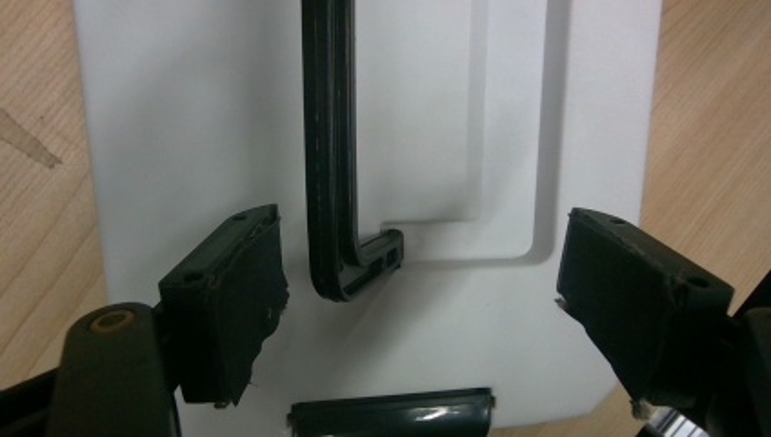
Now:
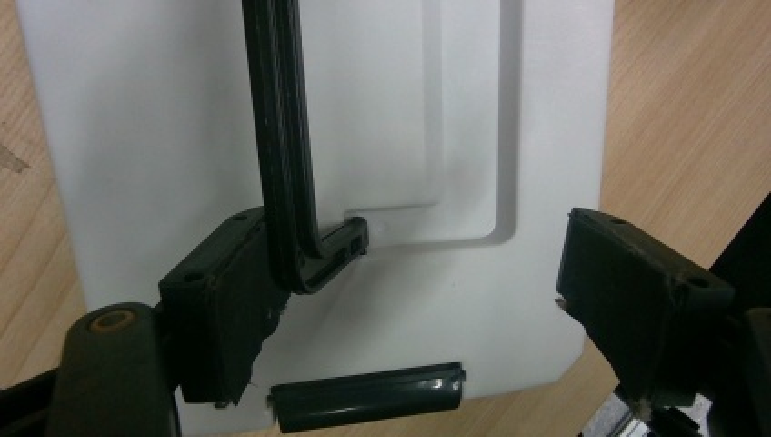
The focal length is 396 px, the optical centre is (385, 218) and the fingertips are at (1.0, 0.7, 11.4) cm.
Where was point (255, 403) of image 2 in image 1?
[272, 421]
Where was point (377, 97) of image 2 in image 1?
[420, 110]
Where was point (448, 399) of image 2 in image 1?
[476, 427]
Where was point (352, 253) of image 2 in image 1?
[388, 265]
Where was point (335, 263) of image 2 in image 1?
[371, 273]
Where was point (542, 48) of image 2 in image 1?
[588, 66]
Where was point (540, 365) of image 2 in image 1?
[574, 394]
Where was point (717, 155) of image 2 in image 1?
[751, 187]
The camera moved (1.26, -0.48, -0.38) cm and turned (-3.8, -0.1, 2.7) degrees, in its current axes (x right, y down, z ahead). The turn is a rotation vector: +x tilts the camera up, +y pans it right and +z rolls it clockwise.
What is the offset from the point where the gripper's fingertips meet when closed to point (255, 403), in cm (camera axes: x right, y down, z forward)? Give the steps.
In image 1: (272, 421)
Lens distortion: small
Corrected for the turn = (272, 421) rotated by (3.8, 0.1, -2.7) degrees = (285, 394)
Disparity in x = 285 − 255 = 30 px
Pixels from centre = 285 − 385 = -100 px
Depth = (focal length × move right − pixels from centre × move ahead) / disparity = (396 × 1.26 − (-100) × (-0.38)) / 30 = (498.96 − 38) / 30 = 460.96 / 30 = 15.4 cm
Right of the camera = (x − centre x) × depth / focal length = (255 − 385) × 15.4 / 396 = -5.1 cm
Down from the camera = (y − centre y) × depth / focal length = (403 − 218) × 15.4 / 396 = 7.2 cm
Offset = (right, down, depth) − fingertips = (-5.1, 7.2, 15.4) − (1.0, 0.7, 11.4) = (-6.1, 6.5, 4.0) cm
If I closed now, would that point be between the fingertips? no
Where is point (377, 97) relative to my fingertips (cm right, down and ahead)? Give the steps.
In image 1: (420, 110)
Lens distortion: small
Corrected for the turn = (420, 110) rotated by (3.8, 0.1, -2.7) degrees = (416, 80)
Disparity in x = 416 − 377 = 39 px
Pixels from centre = 416 − 385 = 31 px
Depth = (focal length × move right − pixels from centre × move ahead) / disparity = (396 × 1.26 − 31 × (-0.38)) / 39 = (498.96 − (-11.78)) / 39 = 510.74 / 39 = 13.1 cm
Right of the camera = (x − centre x) × depth / focal length = (377 − 385) × 13.1 / 396 = -0.3 cm
Down from the camera = (y − centre y) × depth / focal length = (97 − 218) × 13.1 / 396 = -4.0 cm
Offset = (right, down, depth) − fingertips = (-0.3, -4.0, 13.1) − (1.0, 0.7, 11.4) = (-1.3, -4.7, 1.7) cm
If I closed now, would that point be between the fingertips? no
